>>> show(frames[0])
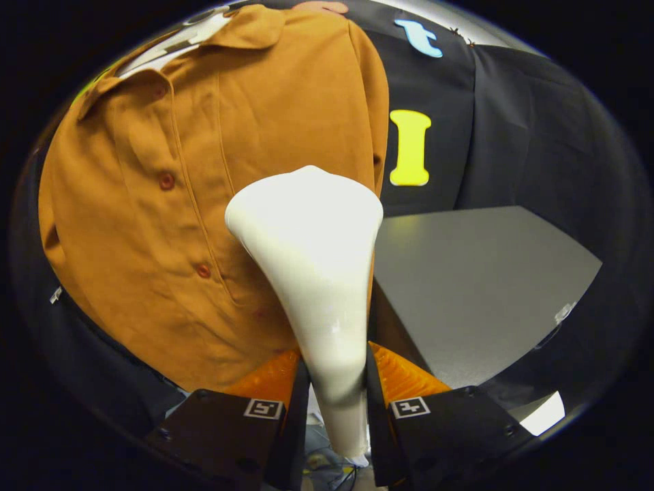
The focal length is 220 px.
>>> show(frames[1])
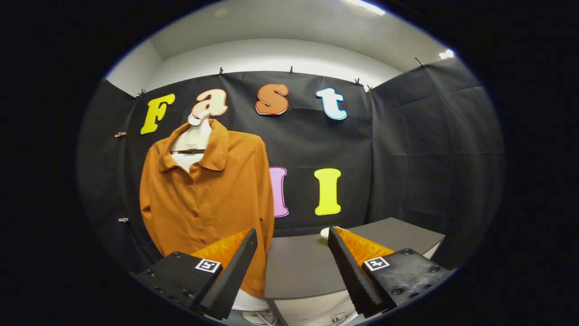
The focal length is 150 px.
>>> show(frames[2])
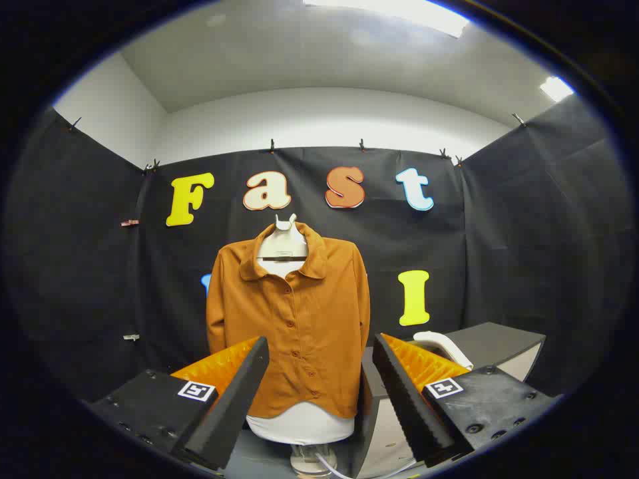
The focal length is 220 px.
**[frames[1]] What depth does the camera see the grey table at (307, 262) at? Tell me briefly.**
30.3 cm, roughly.

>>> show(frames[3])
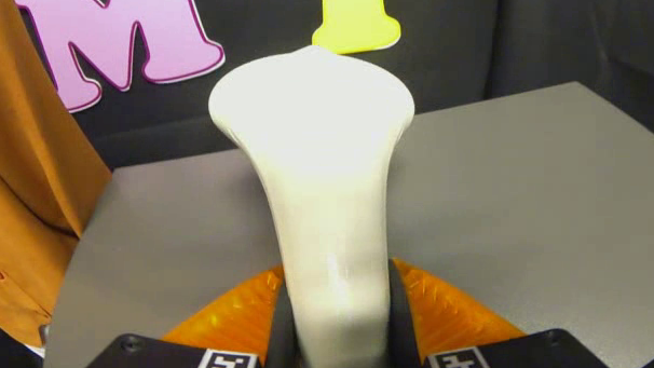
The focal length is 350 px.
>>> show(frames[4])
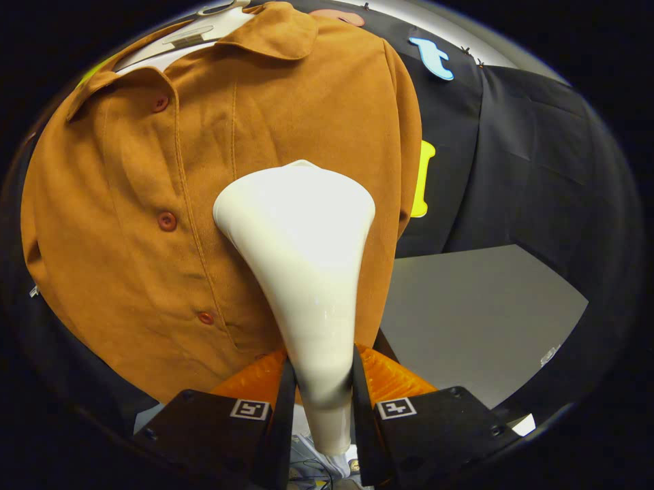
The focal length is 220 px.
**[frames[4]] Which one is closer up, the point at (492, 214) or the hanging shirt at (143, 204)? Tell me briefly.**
The hanging shirt at (143, 204) is closest.

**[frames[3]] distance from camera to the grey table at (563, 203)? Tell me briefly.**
Maybe 20.6 cm.

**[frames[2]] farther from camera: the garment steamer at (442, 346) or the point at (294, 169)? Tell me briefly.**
I think the point at (294, 169).

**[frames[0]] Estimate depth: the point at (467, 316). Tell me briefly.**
Maybe 18.3 cm.

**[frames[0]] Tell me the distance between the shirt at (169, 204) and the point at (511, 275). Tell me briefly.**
Just about 38.8 cm.

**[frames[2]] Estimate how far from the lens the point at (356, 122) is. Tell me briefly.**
The camera is 123.2 cm from the point at (356, 122).

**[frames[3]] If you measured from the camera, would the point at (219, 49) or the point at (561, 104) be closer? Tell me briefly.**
The point at (561, 104) is closer.

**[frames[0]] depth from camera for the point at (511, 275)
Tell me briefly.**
That's 22.2 cm.

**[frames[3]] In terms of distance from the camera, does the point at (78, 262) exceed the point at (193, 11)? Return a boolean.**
false

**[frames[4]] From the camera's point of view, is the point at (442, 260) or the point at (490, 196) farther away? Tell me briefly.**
The point at (490, 196) is the farther one.

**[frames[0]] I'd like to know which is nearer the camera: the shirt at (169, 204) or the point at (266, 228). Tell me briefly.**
Looks like the point at (266, 228).

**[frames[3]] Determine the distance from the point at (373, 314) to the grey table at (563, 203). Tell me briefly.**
Looks like 17.6 cm.

